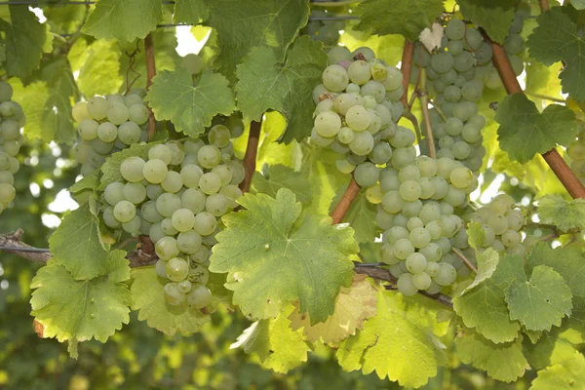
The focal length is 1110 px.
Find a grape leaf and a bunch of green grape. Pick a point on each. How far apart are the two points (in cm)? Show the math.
Grape leaf: at (282, 256), depth ≈ 86.1 cm
Bunch of green grape: at (178, 207), depth ≈ 88.6 cm
Offset across the image ≈ 9.1 cm
Depth offset = 88.6 − 86.1 = 2.5 cm
Distance = √(offset across the image² + depth offset²) = √(9.1² + 2.5²) = 9.4 cm
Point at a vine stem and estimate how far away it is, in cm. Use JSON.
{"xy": [149, 79], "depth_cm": 96.9}
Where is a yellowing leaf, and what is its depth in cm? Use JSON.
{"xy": [342, 314], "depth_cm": 93.2}
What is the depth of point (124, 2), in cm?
89.2
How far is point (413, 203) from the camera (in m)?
0.89
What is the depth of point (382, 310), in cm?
100.2
